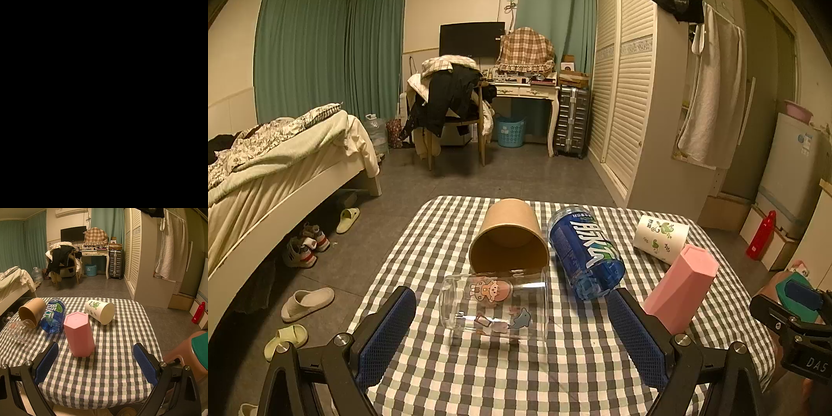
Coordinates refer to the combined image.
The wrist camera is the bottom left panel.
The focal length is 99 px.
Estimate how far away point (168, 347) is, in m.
0.790
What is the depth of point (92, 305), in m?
0.310
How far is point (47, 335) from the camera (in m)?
0.278
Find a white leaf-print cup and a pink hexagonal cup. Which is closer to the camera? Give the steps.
White leaf-print cup: pixel (100, 311), depth ≈ 27.9 cm
Pink hexagonal cup: pixel (79, 334), depth ≈ 18.6 cm
Comparison: 18.6 < 27.9
Closer to the camera: pink hexagonal cup
